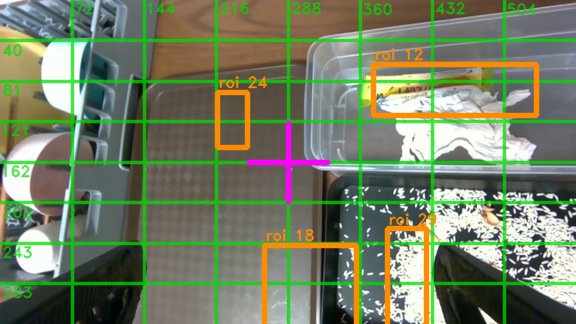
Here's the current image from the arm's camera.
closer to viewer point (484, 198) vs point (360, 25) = point (484, 198)
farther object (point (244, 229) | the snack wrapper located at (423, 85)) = point (244, 229)
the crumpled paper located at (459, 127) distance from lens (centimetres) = 30.5
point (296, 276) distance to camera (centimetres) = 35.6
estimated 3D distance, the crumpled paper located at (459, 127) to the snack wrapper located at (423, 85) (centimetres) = 5.8
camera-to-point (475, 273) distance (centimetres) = 7.5
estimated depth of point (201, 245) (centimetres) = 40.3
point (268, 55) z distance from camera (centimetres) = 41.6
